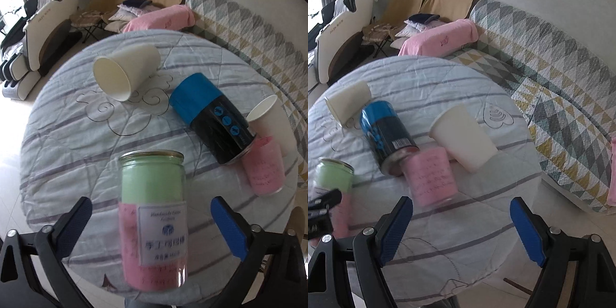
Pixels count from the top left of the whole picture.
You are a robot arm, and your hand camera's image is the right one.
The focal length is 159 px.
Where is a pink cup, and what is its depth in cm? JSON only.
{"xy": [430, 178], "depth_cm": 18.6}
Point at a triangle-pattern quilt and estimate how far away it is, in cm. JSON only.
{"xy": [579, 98], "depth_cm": 83.6}
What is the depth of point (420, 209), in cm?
21.8
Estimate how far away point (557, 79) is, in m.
0.85
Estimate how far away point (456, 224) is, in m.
0.21
